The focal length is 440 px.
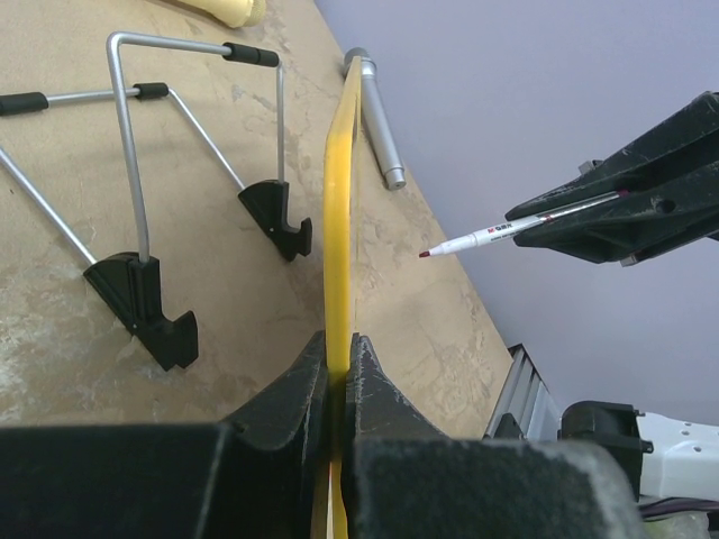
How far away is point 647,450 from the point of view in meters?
0.385

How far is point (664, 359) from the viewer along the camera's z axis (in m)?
0.648

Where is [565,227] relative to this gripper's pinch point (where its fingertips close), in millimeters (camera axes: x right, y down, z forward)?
(126, -51, 109)

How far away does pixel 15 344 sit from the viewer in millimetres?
201

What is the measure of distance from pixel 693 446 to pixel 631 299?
30.6cm

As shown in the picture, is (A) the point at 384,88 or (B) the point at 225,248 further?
(A) the point at 384,88

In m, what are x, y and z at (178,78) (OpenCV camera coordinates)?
(-0.161, -0.166, 0.369)

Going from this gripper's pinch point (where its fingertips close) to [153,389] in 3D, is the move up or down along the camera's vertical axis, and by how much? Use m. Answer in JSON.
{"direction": "down", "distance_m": 0.040}

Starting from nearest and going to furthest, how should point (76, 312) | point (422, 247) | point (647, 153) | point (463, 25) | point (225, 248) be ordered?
point (76, 312) < point (647, 153) < point (225, 248) < point (422, 247) < point (463, 25)

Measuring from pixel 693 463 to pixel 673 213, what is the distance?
263mm

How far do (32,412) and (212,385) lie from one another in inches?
3.70

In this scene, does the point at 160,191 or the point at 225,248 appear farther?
the point at 225,248

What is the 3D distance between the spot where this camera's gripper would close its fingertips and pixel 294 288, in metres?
0.227

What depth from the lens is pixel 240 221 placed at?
13.87 inches

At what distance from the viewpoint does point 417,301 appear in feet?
1.749

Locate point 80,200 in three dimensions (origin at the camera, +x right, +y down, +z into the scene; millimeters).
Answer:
(-169, -43, 255)

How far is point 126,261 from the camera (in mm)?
224

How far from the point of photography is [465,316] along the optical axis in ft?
2.063

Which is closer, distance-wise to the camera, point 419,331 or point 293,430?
point 293,430

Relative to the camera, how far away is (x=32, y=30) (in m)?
0.279

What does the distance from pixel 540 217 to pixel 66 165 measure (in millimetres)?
287

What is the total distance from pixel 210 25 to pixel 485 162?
434 millimetres

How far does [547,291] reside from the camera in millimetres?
696

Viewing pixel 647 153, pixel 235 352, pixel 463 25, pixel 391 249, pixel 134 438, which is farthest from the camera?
pixel 463 25

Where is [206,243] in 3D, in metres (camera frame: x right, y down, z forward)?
(-0.116, -0.022, 0.315)

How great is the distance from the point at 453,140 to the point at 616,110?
0.231 meters

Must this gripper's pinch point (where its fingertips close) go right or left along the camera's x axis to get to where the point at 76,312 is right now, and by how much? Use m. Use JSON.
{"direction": "left", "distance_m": 0.144}
